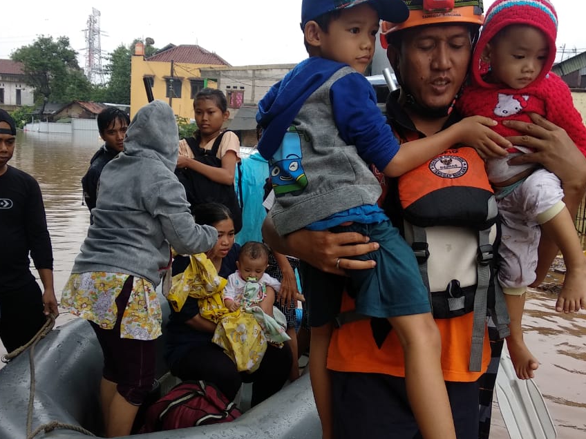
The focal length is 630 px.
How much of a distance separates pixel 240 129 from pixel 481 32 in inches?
243

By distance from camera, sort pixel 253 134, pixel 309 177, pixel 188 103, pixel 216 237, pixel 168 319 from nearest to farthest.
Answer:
pixel 309 177 → pixel 216 237 → pixel 168 319 → pixel 253 134 → pixel 188 103

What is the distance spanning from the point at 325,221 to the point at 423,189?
0.24 meters

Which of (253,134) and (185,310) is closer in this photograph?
(185,310)

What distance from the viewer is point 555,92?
1674 millimetres

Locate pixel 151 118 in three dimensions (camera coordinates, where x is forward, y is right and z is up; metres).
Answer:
(2.78, -0.62, 0.44)

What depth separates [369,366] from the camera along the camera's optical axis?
1497 mm

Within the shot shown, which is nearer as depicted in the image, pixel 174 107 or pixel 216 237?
pixel 216 237

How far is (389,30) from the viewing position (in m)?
1.65

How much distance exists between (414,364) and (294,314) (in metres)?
2.30

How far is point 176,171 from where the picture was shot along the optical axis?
3.98 meters

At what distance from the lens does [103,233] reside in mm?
2741

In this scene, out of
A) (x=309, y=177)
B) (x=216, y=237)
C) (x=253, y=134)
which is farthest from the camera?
(x=253, y=134)

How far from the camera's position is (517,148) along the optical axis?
1630mm

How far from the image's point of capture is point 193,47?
4184 centimetres

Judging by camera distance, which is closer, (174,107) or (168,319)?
(168,319)

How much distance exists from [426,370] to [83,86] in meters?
57.5

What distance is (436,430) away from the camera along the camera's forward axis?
139 centimetres

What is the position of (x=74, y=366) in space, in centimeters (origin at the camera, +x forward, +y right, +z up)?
(314, -110, -74)

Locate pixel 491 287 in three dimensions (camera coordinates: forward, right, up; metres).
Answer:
(1.67, 0.52, -0.18)

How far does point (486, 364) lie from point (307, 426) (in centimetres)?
125

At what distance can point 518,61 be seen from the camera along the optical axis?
5.31ft

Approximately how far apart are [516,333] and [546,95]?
2.22 ft
